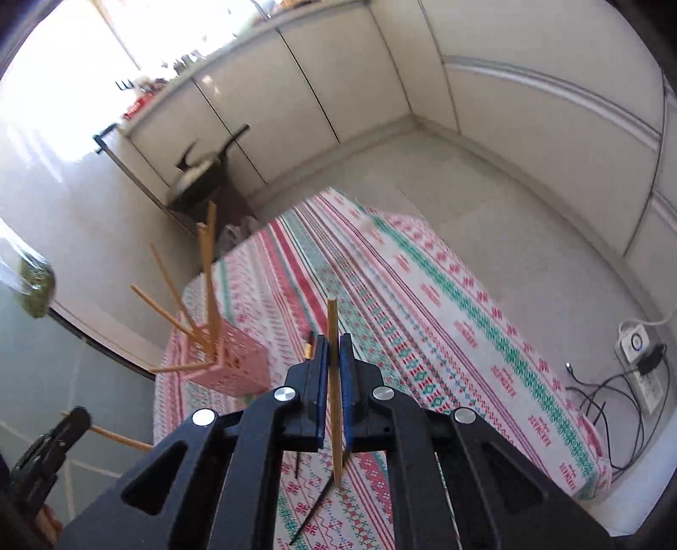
camera to point (221, 161) distance pls
Give it in centimeters. Answer in JSON.
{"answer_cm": 83.3}
Distance of point (328, 482) from the lens? Give it in centimeters. Answer in JSON.
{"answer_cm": 22.4}
Which sits further from the lens, point (378, 112) or point (142, 331)? Answer in JSON.
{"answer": "point (378, 112)"}
How far into the scene is point (496, 84), counting from the camera? Give it in centimeters. Answer in JSON.
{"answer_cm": 45.1}
